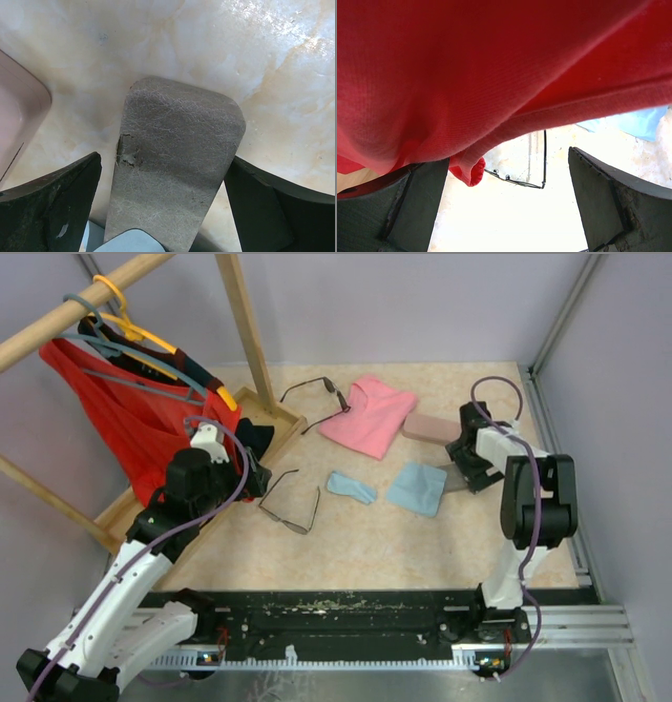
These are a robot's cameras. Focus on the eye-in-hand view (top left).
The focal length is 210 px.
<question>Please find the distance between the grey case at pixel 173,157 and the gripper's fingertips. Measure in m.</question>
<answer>0.033</answer>
